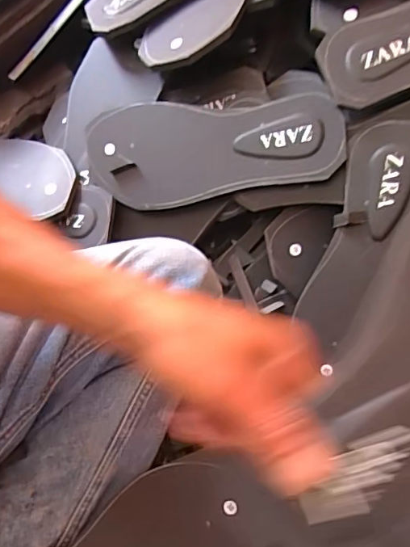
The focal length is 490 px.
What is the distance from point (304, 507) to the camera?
22.6cm

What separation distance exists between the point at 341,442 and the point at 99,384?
0.22 metres

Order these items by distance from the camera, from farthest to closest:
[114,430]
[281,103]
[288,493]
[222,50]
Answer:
[222,50]
[281,103]
[114,430]
[288,493]

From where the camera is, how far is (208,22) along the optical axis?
48.3 cm

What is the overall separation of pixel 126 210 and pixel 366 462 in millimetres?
353

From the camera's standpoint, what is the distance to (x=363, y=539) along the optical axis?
8.68 inches

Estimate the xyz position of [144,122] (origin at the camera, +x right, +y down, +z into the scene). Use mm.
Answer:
(-66, -149, 494)

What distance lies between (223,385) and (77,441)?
204 mm

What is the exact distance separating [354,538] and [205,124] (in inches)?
14.87

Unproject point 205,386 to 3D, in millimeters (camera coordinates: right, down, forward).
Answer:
(-2, 56, 235)

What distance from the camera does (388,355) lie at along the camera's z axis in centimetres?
24.8

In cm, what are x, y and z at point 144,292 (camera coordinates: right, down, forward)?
(-3.3, 1.1, 25.0)

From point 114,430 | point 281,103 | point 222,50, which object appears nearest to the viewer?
point 114,430

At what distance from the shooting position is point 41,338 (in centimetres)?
37.0

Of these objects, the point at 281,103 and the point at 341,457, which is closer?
the point at 341,457

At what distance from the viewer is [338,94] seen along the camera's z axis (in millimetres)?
447

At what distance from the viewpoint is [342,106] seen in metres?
0.44

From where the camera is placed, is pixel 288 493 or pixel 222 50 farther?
pixel 222 50

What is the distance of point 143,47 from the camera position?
0.50 meters

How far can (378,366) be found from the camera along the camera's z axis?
0.25 metres

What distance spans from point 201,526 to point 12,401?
0.19m

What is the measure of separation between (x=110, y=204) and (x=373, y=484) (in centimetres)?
35.5

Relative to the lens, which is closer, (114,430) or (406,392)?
(406,392)
